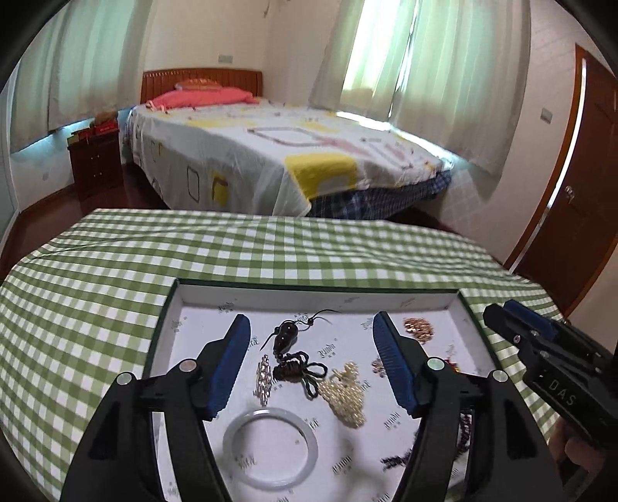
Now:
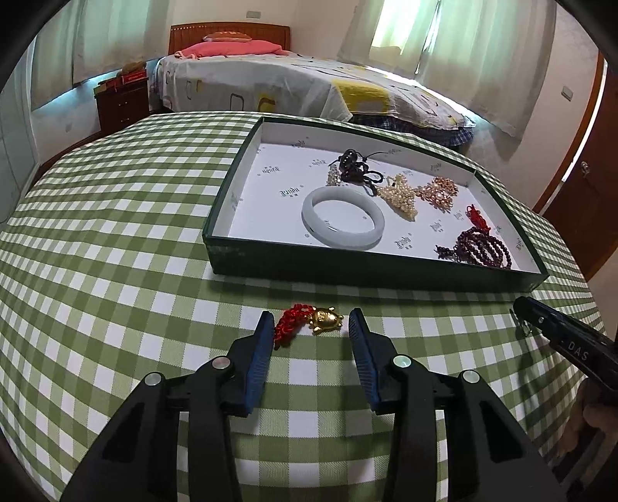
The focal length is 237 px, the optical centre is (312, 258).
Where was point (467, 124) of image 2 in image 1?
[445, 166]
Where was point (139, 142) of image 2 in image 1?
[70, 280]
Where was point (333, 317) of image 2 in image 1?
out of view
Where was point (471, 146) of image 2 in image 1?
[450, 188]
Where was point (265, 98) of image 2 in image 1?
[217, 177]
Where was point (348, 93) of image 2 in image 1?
[306, 176]
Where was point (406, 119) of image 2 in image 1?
[379, 184]
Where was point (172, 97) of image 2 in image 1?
[140, 154]
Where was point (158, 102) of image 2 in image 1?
[131, 156]
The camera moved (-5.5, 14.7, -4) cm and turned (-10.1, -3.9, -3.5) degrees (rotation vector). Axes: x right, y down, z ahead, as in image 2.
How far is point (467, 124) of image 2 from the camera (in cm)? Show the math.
In image 1: (445, 166)
Lens distortion: too large to triangulate
Estimated depth ~ 113.2 cm
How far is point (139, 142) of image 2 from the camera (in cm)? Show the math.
In image 1: (70, 280)
Lens distortion: too large to triangulate
Estimated depth ~ 24.8 cm
